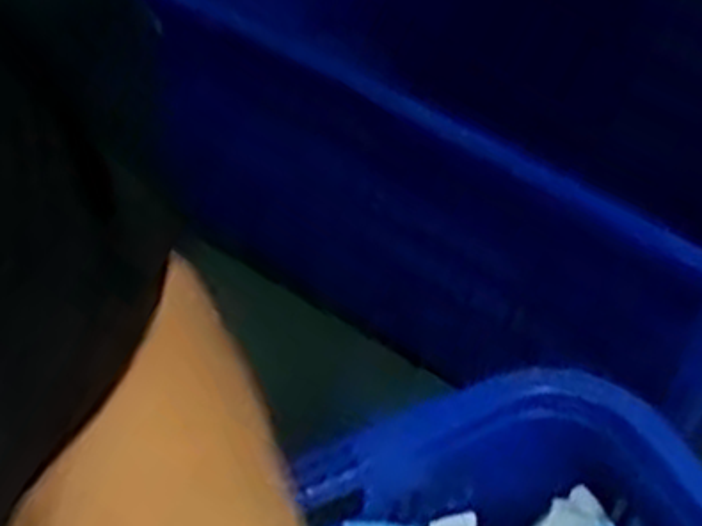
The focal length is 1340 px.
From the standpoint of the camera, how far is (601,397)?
951mm

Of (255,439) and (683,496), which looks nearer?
(255,439)

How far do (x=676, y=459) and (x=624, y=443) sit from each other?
0.035m

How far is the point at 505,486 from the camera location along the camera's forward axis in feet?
3.212

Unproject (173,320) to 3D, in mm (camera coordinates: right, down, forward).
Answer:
(-47, 15, 349)

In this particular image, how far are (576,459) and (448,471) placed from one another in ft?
0.328

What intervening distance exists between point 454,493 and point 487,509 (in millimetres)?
28

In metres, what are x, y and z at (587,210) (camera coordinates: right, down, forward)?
(0.183, -0.040, 1.068)

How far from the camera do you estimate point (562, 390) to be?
94.6cm

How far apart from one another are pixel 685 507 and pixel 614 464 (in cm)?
5.5

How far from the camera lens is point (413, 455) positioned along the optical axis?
3.293ft

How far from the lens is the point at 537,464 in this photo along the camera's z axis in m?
0.964

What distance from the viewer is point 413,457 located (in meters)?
1.004

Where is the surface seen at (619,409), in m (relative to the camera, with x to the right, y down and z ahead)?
(0.185, 0.102, 0.941)

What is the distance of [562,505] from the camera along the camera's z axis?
3.052 ft

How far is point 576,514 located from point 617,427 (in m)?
0.066

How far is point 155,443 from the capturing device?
31.9 centimetres

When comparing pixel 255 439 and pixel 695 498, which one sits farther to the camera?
pixel 695 498

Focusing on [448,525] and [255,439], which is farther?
[448,525]

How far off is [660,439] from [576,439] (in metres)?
0.056

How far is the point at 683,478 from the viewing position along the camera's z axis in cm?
91.2
